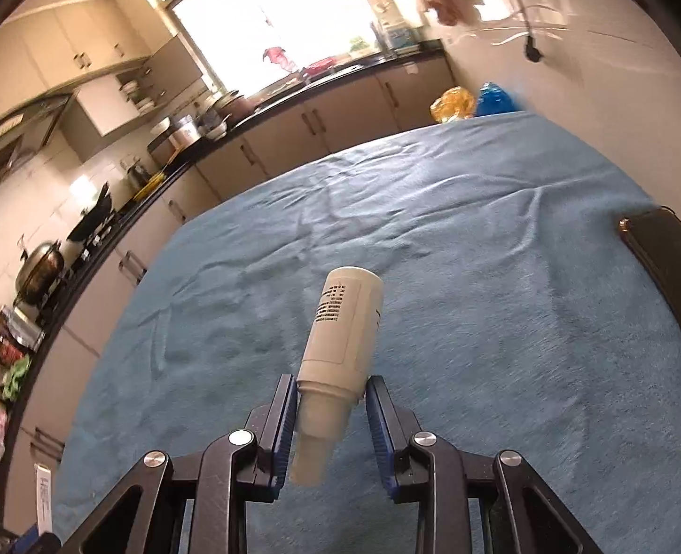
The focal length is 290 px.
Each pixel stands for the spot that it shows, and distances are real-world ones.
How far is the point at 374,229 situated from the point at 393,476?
0.205 meters

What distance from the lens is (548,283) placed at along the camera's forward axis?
0.466 ft

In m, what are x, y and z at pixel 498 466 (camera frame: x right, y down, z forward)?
(0.044, 0.050, 0.057)

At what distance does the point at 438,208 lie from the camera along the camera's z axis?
233 mm

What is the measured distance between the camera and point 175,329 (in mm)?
270

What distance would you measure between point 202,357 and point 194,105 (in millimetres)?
2155

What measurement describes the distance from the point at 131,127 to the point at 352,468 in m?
2.265

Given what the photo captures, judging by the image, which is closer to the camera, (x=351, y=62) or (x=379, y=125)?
(x=379, y=125)

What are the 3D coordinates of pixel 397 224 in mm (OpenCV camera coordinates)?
(48, -45, 238)

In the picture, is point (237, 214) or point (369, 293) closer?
point (369, 293)

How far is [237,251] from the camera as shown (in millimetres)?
330

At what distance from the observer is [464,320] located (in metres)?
0.152

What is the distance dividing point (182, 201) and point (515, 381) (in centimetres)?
156.9

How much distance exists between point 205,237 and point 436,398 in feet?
1.341

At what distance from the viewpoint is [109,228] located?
105.6 cm

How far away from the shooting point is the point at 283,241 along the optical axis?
296 millimetres

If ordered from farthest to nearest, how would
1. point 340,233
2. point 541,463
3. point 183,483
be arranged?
point 340,233
point 541,463
point 183,483

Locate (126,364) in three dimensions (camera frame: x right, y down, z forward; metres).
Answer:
(-0.261, 0.100, 0.268)

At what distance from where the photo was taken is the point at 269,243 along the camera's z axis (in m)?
0.307

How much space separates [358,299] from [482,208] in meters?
0.155

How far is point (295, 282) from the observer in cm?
23.6

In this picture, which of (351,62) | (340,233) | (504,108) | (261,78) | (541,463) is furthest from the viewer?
(261,78)

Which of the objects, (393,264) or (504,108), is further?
(504,108)
